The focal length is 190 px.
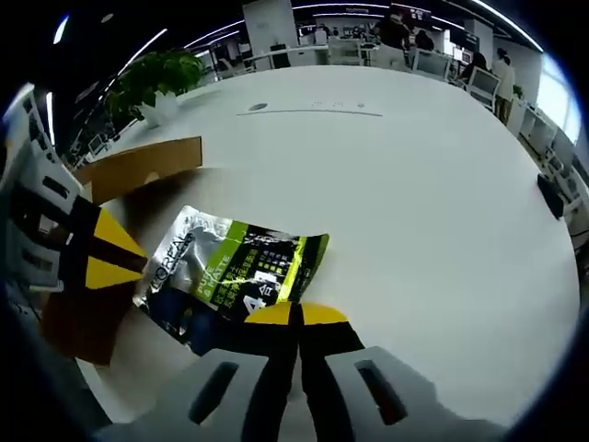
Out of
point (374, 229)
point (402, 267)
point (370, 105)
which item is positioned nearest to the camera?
point (402, 267)

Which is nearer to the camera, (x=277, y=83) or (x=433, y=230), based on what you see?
(x=433, y=230)

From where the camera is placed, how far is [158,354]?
0.10m

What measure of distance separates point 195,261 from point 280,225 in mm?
83

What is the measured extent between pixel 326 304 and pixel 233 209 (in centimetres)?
12.6

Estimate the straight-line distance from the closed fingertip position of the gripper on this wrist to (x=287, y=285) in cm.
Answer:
1.9

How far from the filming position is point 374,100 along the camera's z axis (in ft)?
1.05

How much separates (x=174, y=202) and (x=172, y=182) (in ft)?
0.17

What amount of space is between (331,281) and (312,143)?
0.18 metres

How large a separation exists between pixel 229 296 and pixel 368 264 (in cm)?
10.5

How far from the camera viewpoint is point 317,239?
0.15m

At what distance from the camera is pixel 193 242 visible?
0.547 ft

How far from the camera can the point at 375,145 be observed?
0.724ft

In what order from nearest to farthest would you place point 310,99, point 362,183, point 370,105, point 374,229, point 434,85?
1. point 374,229
2. point 362,183
3. point 370,105
4. point 310,99
5. point 434,85

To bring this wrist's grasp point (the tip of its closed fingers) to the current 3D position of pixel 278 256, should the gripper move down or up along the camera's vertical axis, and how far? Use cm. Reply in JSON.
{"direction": "up", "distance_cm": 2.6}

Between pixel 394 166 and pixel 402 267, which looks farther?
pixel 394 166

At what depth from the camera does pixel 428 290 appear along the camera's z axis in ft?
0.36

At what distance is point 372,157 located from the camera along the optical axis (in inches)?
8.12

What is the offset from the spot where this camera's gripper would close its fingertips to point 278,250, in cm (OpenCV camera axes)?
(-2.5, -3.0, 2.2)

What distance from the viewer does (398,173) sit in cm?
18.4

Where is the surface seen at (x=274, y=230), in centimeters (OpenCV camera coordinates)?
(-1.8, 1.1, 16.3)

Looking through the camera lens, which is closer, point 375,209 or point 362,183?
point 375,209

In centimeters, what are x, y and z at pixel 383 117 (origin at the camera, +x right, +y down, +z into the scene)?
(14.6, -16.8, 27.0)

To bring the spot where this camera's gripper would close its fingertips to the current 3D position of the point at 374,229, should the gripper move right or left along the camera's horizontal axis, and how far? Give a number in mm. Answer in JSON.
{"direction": "right", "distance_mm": 53}

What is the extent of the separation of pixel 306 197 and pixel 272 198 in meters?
0.03

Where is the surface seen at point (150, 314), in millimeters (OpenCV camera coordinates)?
(-134, 89, 125)

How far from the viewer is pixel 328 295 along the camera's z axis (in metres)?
0.12
